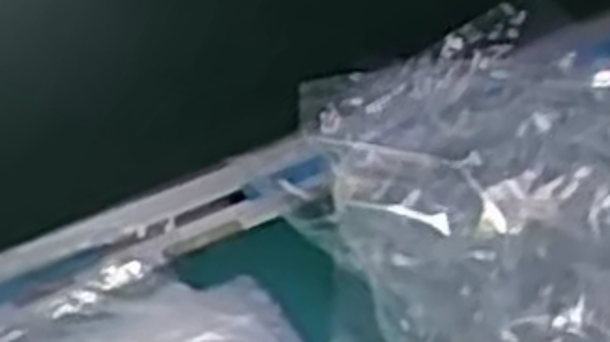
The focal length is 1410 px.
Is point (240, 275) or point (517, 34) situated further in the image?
point (517, 34)

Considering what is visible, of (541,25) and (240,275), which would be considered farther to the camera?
(541,25)

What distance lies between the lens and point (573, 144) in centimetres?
73.2

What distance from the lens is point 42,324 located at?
666 millimetres

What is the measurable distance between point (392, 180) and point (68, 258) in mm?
165

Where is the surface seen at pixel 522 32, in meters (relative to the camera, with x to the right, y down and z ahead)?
(0.118, -0.075, 0.775)

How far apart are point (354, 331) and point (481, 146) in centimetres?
11.8

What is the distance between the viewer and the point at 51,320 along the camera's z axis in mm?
669

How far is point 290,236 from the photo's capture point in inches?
27.72

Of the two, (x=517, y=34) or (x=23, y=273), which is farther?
(x=517, y=34)

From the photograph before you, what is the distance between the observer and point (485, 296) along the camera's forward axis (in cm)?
66.2

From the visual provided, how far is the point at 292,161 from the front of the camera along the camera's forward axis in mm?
730

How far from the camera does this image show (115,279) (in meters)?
0.69

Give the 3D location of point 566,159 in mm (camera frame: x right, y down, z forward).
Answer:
(135, -6, 736)

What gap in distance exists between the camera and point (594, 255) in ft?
2.21

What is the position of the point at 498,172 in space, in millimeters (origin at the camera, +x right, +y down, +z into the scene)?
(98, 1, 719)

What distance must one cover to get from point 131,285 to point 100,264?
0.02 metres

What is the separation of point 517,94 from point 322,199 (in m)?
0.12

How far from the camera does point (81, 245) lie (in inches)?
27.51

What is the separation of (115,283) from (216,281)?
50mm
